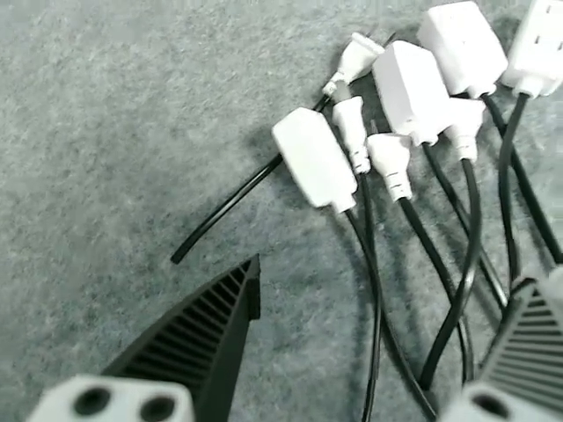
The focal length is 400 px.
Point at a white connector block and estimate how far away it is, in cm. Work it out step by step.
Position in the image: (454, 31)
Edges: (438, 64), (493, 31)
Apparent size = √((493 − 438)² + (64 − 31)²) = 64 px
Real size ≈ 3.6 cm
Distance = focal length × real size / apparent size = 400 × 3.6 / 64 = 22.5 cm
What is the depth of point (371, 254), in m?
0.20
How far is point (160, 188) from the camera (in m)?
0.24
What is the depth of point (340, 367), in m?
0.20
